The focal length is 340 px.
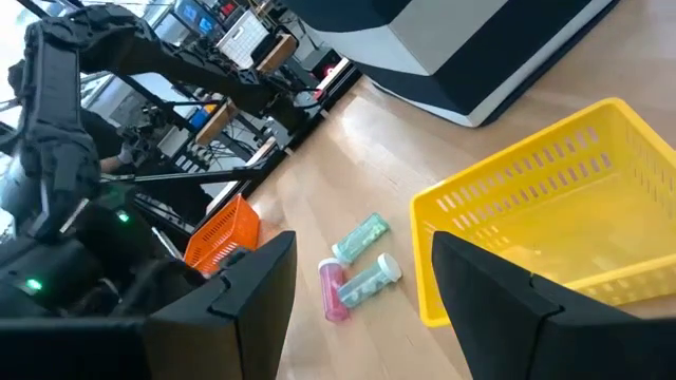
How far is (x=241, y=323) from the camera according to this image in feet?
0.197

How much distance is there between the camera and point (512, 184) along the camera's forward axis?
0.855 ft

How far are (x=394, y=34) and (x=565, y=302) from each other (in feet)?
0.873

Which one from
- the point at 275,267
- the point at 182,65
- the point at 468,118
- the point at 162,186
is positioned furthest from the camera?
the point at 162,186

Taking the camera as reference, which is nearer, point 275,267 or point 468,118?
point 275,267

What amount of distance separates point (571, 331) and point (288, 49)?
6.616ft

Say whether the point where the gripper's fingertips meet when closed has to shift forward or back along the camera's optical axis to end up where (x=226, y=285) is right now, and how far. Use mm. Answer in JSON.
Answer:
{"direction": "back", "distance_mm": 40}

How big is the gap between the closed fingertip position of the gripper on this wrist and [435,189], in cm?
17.8

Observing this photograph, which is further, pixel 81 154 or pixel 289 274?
pixel 81 154

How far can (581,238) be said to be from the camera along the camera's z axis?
231 millimetres

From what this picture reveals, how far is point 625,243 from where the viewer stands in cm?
21.0

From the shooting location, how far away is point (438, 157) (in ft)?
1.265

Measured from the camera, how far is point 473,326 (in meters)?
0.081

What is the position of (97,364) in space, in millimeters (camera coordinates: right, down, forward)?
(-24, 18, 35)

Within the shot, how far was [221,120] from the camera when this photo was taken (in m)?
1.822

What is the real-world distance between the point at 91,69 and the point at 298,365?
43.9 cm

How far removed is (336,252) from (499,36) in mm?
264

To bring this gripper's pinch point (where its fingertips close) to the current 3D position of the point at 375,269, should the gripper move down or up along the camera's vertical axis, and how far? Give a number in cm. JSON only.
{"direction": "down", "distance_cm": 5.8}

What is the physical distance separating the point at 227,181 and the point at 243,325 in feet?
2.301

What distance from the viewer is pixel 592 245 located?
22.3 cm

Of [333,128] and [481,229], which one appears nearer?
[481,229]

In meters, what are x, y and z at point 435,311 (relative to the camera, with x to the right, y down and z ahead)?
(0.062, 0.078, 0.215)

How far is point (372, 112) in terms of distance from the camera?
1.863ft

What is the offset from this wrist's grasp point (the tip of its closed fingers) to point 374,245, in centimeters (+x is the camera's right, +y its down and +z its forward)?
(3.0, 4.4, 26.1)

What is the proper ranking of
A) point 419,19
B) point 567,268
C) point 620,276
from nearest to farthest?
1. point 620,276
2. point 567,268
3. point 419,19

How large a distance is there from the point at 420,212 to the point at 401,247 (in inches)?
2.95

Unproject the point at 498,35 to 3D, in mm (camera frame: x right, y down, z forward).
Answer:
(147, -138, 309)
